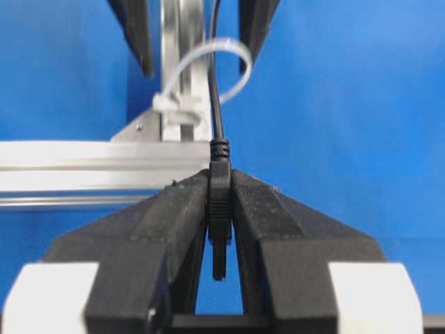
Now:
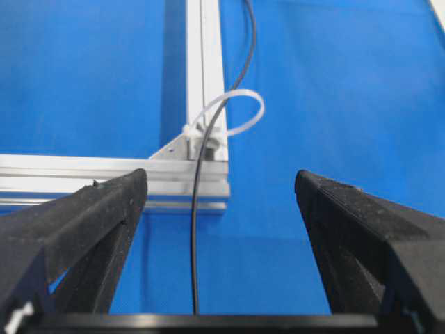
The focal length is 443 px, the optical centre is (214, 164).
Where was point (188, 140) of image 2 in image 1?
[160, 114]
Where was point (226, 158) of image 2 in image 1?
[208, 137]
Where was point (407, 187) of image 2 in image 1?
[430, 159]
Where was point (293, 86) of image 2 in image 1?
[289, 38]
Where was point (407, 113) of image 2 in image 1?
[426, 66]
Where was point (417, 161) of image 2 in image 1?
[441, 125]
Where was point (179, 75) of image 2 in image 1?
[149, 29]
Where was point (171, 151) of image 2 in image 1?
[139, 129]
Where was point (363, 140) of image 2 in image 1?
[377, 102]
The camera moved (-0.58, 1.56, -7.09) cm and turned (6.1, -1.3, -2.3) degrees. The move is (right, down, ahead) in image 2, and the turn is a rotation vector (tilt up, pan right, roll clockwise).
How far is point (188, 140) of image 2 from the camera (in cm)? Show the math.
In image 1: (160, 114)
Lens distortion: small
With the camera's turn undone = (160, 114) rotated by (-6.1, 1.3, 2.3) degrees = (172, 160)
Parallax in y = 160 - 140 = 20 px
Pixels from centre = 160 - 164 = -4 px
Depth = (focal length * move down - pixels from centre * move ahead) / parallax = (443 * 1.56 - (-4) * (-7.09)) / 20 = (691.08 - 28.36) / 20 = 662.72 / 20 = 33.1 cm
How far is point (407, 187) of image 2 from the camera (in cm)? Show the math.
In image 1: (430, 159)
Lens distortion: small
With the camera's turn undone = (430, 159) rotated by (-6.1, 1.3, 2.3) degrees = (443, 216)
Parallax in x = 443 - 407 = 36 px
Pixels from centre = 443 - 214 = 229 px
Depth = (focal length * move right - pixels from centre * move ahead) / parallax = (443 * (-0.58) - 229 * (-7.09)) / 36 = (-256.94 - (-1623.61)) / 36 = 1366.67 / 36 = 38.0 cm
